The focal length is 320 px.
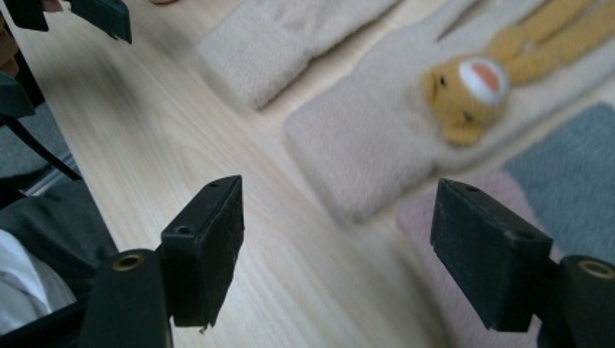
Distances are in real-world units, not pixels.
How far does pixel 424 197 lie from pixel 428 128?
50mm

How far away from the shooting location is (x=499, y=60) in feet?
0.57

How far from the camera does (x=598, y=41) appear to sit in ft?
0.55

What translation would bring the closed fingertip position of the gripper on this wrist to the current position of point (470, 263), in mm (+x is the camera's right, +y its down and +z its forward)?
(32, 16, -34)

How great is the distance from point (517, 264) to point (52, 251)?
0.37 metres

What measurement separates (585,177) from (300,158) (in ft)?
0.43

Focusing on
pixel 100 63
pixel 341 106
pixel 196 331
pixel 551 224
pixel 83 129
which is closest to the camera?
pixel 551 224

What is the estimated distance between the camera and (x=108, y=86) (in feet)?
0.85

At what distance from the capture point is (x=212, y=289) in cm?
7.1

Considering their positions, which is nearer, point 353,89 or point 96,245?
point 353,89

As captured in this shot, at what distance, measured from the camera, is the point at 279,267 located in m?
0.16

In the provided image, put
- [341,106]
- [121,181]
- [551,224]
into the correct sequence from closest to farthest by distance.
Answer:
1. [551,224]
2. [341,106]
3. [121,181]

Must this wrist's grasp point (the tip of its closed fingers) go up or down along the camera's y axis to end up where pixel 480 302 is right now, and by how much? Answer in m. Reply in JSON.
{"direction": "down", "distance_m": 0.024}

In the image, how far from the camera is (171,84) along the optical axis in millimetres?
239

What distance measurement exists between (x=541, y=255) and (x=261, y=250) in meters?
0.13

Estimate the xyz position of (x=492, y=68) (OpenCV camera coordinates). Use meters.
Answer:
(0.089, -0.050, 0.150)

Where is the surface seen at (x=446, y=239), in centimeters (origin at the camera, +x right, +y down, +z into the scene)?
(4.0, 1.9, 9.0)

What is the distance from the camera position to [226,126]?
20.8 cm

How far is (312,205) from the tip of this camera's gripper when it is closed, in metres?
0.06

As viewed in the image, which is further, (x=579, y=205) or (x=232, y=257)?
(x=579, y=205)

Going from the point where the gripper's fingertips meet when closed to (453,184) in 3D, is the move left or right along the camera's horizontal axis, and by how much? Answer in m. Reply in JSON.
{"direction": "right", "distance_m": 0.033}

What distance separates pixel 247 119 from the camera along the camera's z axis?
0.678 ft

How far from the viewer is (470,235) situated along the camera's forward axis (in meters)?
0.08

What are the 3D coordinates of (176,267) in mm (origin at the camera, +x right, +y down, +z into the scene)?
(-27, 19, 65)

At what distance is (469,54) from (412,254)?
123 millimetres

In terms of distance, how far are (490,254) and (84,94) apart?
0.31 m

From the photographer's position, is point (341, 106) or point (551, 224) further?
point (341, 106)
